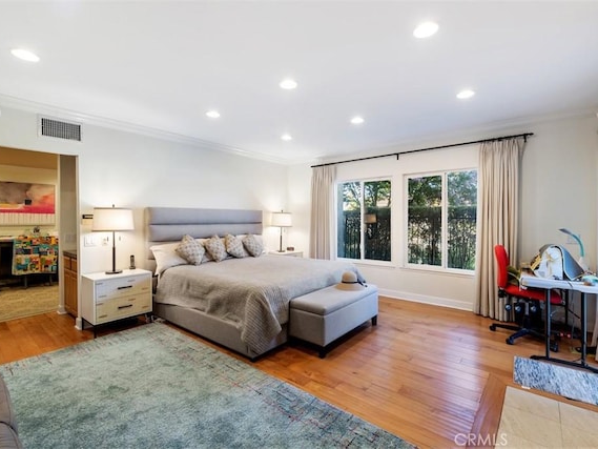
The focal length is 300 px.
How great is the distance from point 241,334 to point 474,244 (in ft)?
11.7

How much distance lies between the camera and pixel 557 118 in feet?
11.8

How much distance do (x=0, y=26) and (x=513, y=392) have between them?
4484 millimetres

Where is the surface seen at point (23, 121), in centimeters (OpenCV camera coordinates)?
(-302, -113, 331)

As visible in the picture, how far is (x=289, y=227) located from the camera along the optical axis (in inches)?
258

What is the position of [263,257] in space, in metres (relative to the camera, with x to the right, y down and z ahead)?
(-0.59, 0.54, 4.96)

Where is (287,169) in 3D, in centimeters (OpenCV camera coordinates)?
(-25, -121, 658)

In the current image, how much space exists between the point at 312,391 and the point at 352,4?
2716 millimetres

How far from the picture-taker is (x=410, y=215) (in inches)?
196

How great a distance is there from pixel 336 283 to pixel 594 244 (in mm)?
3028

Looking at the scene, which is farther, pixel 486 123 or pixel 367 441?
pixel 486 123

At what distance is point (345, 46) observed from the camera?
223 centimetres

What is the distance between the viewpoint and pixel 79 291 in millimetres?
3684

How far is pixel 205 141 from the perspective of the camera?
195 inches

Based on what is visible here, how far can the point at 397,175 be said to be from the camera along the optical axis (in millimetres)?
5000

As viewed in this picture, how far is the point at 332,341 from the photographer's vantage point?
3.00 meters

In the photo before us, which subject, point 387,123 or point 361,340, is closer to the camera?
point 361,340

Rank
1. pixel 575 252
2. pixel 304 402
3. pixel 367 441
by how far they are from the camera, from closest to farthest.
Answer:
pixel 367 441
pixel 304 402
pixel 575 252

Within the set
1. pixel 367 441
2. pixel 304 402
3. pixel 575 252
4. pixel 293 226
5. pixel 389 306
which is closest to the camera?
pixel 367 441

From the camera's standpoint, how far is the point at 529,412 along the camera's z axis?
1936 mm

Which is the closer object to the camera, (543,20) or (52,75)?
(543,20)

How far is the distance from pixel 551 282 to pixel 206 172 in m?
4.81

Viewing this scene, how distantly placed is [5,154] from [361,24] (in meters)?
6.55
